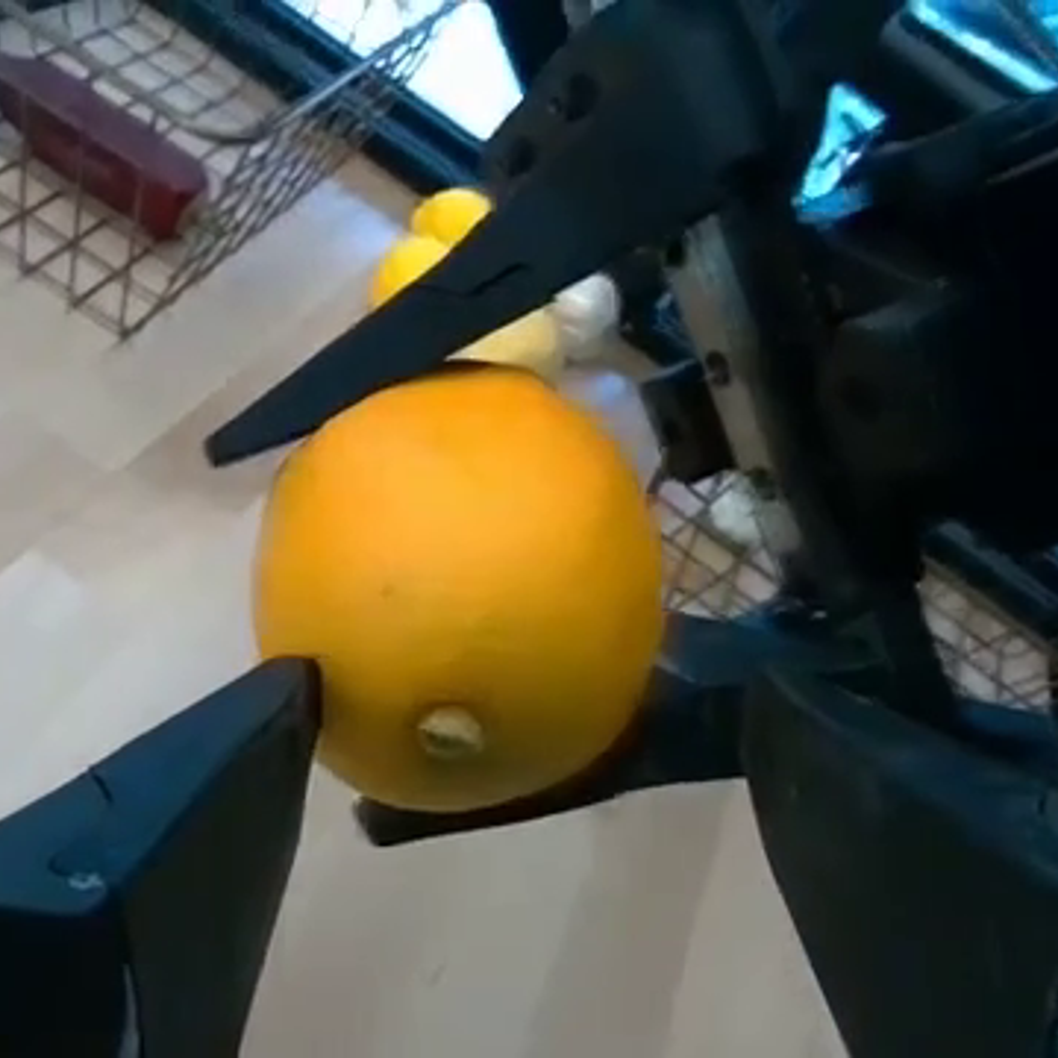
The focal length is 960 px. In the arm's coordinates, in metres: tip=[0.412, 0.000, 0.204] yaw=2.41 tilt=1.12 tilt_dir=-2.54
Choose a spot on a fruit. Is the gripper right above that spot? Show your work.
Fruit: pixel (462, 589)
Spot straight below the gripper: (499, 704)
Error right in the picture ≈ -0.010 m
Error up in the picture ≈ 0.008 m
Picture right, in the arm's axes = (cos(yaw), sin(yaw)) = (cos(2.41), sin(2.41)) = (-0.744, 0.668)
Picture up, in the arm's axes = (-sin(yaw), cos(yaw)) = (-0.668, -0.744)
Move = error right · picture right + error up · picture up = -0.010 · (-0.744, 0.668) + 0.008 · (-0.668, -0.744) = (0.002, -0.013) m
Target = tip + move = (0.412, 0.000) + (0.002, -0.013) = (0.414, -0.013) m
Distance to move = √(0.002² + (-0.013)²) = 0.013 m
Lined up (within 0.02 m)? 0.013 < 0.02, so yes
